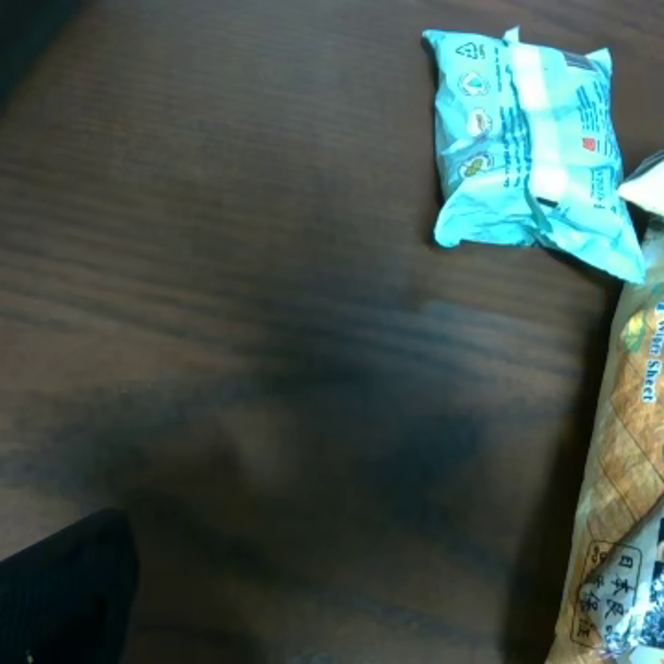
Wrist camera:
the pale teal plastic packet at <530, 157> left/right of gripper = right
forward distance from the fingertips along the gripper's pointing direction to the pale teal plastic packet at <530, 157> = 15.4cm
